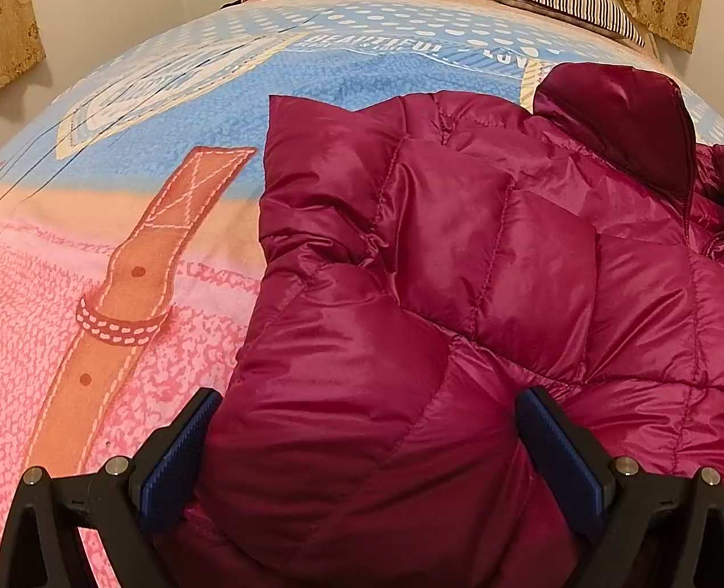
Operator: Quick check: how far is the bed cover at 79,295 from the spot at 360,369? (in mm) Number only.
Robot: 148
Operator: Give the depth of the bed cover at 79,295 relative to the camera. (in mm) Number only.
Robot: 131
Operator: How far into the scene is the spot at 352,83, counting from the camera? (in mm) Number only.
Robot: 242
Operator: What is the distance between the camera and the spot at 518,394? (in mm) Number only.
Robot: 92
